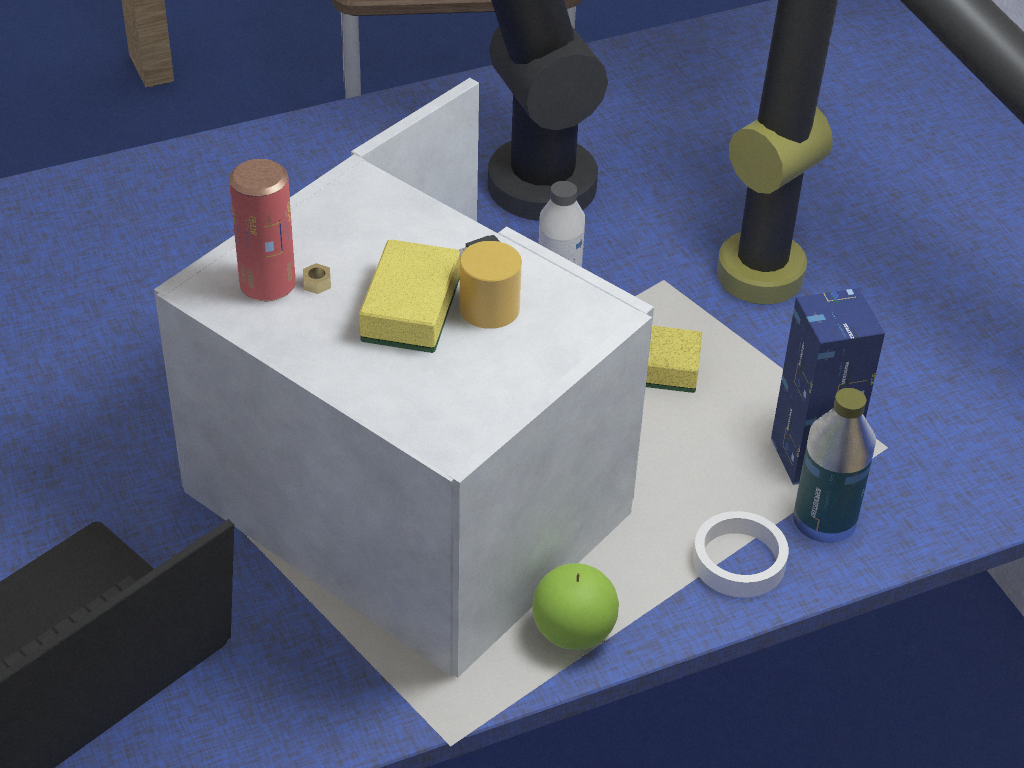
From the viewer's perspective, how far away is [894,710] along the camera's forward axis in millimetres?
2734

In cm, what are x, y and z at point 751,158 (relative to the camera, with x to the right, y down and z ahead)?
(26.6, -25.0, 207.3)

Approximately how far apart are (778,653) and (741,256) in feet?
2.74

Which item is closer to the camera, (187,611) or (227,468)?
(187,611)

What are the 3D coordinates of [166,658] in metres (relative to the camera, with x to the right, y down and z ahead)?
(-0.321, 0.255, 1.739)

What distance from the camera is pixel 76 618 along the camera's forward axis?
182.1cm

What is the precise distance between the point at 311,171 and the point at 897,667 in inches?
45.82

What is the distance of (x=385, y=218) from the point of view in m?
1.85

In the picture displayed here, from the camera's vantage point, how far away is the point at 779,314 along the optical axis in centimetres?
218.3

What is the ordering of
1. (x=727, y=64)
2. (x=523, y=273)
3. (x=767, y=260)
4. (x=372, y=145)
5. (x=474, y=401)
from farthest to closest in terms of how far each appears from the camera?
(x=727, y=64) → (x=767, y=260) → (x=372, y=145) → (x=523, y=273) → (x=474, y=401)

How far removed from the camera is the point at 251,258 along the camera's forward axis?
5.652ft

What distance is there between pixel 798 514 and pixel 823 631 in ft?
3.11

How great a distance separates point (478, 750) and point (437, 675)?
900 millimetres

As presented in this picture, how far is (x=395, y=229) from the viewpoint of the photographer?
6.048 ft

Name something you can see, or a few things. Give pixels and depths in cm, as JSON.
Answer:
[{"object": "bottle", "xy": [835, 470], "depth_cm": 185.7}]

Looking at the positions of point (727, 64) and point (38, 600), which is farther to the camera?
point (727, 64)

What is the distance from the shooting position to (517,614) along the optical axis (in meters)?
1.84

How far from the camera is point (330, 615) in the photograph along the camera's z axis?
1.85 m
